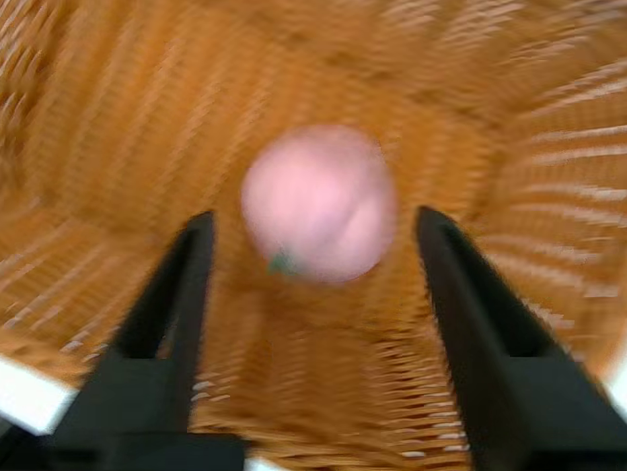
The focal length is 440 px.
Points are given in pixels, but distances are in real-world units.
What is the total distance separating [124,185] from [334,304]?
0.474 ft

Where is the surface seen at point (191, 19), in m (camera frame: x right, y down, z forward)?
(-0.071, -0.128, 0.247)

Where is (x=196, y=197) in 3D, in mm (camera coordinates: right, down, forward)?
(-70, -23, 254)

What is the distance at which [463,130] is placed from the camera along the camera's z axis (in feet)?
0.921

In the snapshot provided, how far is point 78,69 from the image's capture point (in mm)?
238

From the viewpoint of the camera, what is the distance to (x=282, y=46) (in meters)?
0.258

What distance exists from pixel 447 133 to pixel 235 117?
129mm

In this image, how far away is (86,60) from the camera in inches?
9.38

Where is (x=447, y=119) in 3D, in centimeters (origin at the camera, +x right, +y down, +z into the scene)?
(8.0, -7.0, 27.9)

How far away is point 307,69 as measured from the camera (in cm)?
26.3

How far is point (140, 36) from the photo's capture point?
244 millimetres

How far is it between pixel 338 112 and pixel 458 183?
8.6 cm

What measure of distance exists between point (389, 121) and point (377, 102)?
0.043 feet

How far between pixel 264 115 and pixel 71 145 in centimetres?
11.7

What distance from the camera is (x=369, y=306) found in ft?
0.887

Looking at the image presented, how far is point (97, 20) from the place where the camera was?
23.9 centimetres

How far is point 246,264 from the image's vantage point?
0.833 ft

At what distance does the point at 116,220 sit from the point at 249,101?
107mm
